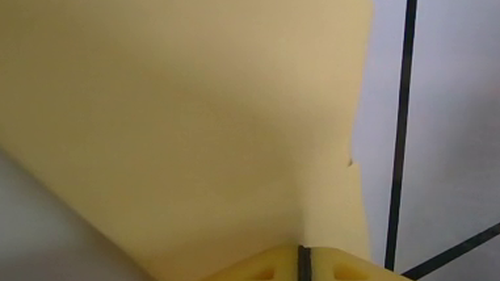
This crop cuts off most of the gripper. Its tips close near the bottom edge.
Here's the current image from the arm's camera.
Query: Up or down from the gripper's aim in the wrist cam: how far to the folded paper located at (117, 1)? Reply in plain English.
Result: In the gripper's frame, the folded paper located at (117, 1)'s up/down displacement from the approach line is 2.1 inches up.
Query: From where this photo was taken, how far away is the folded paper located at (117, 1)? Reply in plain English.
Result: The folded paper located at (117, 1) is at a depth of 2.6 inches.
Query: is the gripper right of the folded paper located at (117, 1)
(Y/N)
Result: Y
